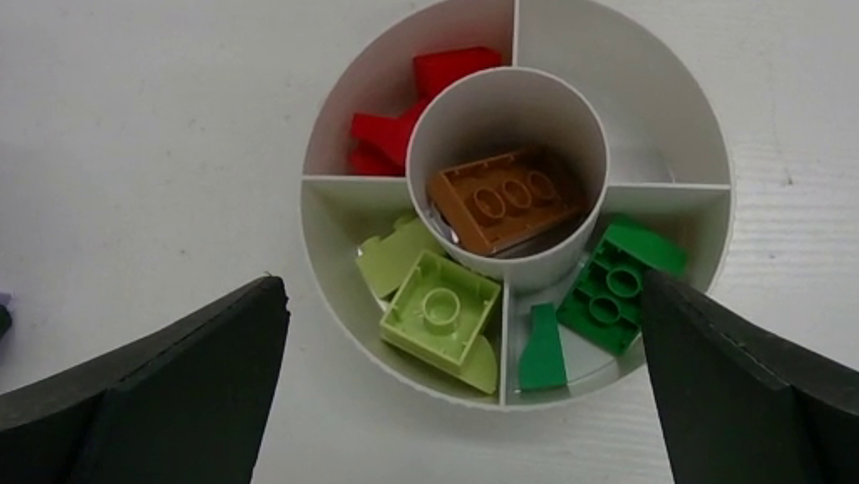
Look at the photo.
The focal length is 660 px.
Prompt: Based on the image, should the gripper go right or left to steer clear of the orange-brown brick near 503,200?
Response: left

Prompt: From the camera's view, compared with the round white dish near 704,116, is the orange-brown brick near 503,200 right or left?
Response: left

